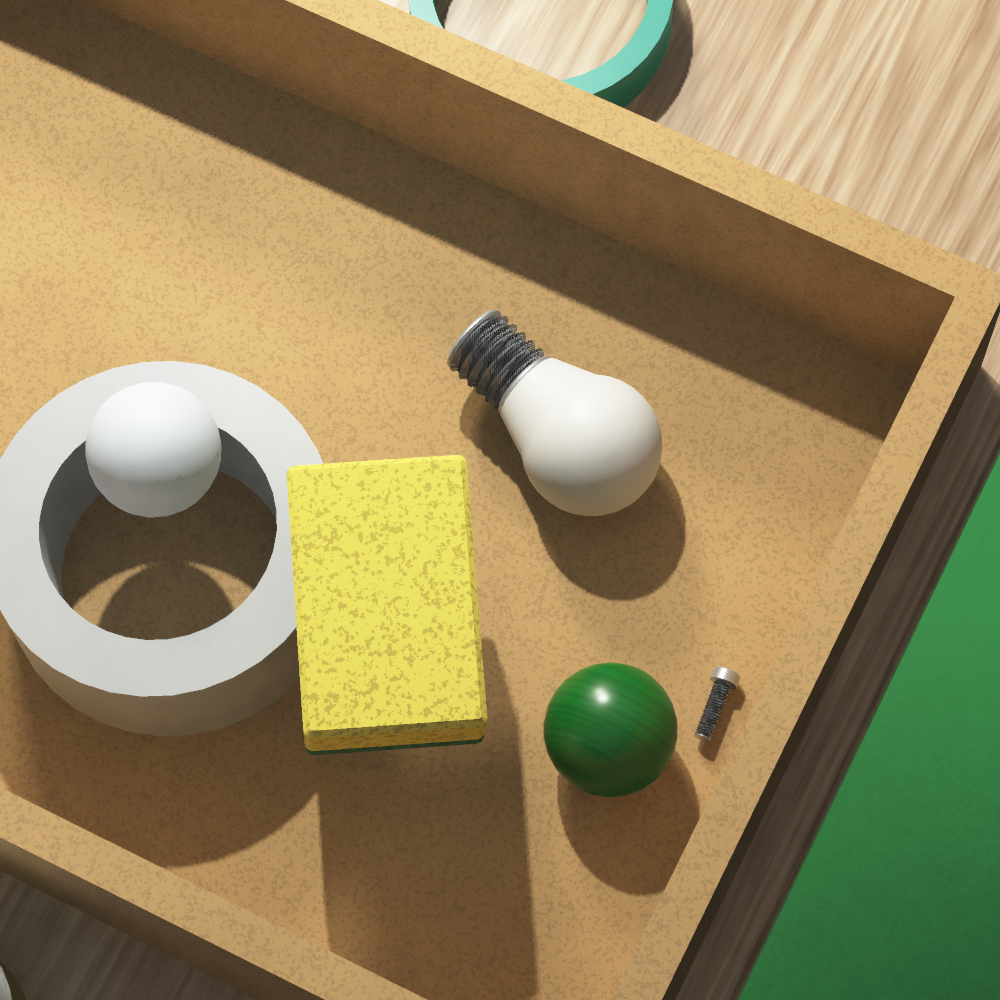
Not the length, the width: how wide is the ball near column 153, row 449 (centimetres)?
4.2 centimetres

Estimate the camera's range to the bulb near column 562, row 419. Answer in centimetres.
101.3 centimetres

